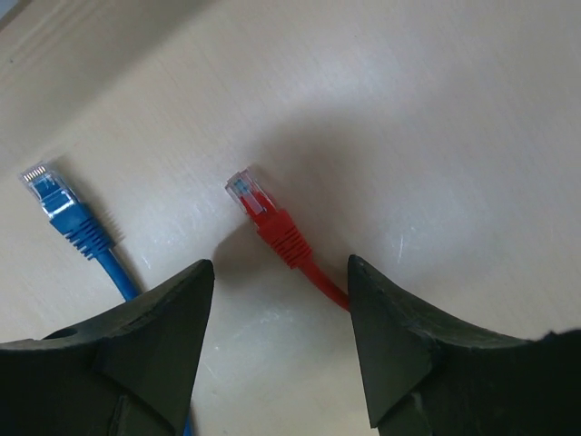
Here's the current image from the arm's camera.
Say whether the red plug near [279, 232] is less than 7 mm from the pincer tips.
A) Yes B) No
B)

